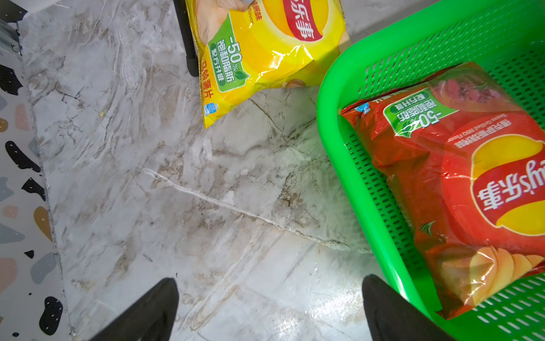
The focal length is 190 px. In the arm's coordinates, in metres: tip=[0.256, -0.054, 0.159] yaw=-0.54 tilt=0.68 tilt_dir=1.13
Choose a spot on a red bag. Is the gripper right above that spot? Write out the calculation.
Red bag: pixel (457, 176)
Where the gripper would land: (278, 245)
Error right in the image ≈ 0.151 m
Error up in the image ≈ 0.063 m
Image right, in the arm's axes = (cos(yaw), sin(yaw)) = (cos(-0.54), sin(-0.54)) = (0.858, -0.514)
Image up, in the arm's axes = (-sin(yaw), cos(yaw)) = (0.514, 0.858)
Move = error right * image right + error up * image up = 0.151 * (0.858, -0.514) + 0.063 * (0.514, 0.858) = (0.162, -0.024) m
Target = tip + move = (0.256, -0.054) + (0.162, -0.024) = (0.418, -0.078) m
Length of the move = sqrt(0.162^2 + (-0.024)^2) = 0.164 m
Lined up (within 0.02 m)? 0.164 >= 0.02, so no
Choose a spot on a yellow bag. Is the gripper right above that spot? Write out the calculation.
Yellow bag: pixel (266, 53)
Where the gripper would land: (278, 245)
Error right in the image ≈ -0.008 m
Error up in the image ≈ 0.185 m
Image right, in the arm's axes = (cos(yaw), sin(yaw)) = (cos(-0.54), sin(-0.54)) = (0.858, -0.514)
Image up, in the arm's axes = (-sin(yaw), cos(yaw)) = (0.514, 0.858)
Move = error right * image right + error up * image up = -0.008 * (0.858, -0.514) + 0.185 * (0.514, 0.858) = (0.088, 0.163) m
Target = tip + move = (0.256, -0.054) + (0.088, 0.163) = (0.344, 0.109) m
Length of the move = sqrt(0.088^2 + 0.163^2) = 0.185 m
Lined up (within 0.02 m)? 0.185 >= 0.02, so no
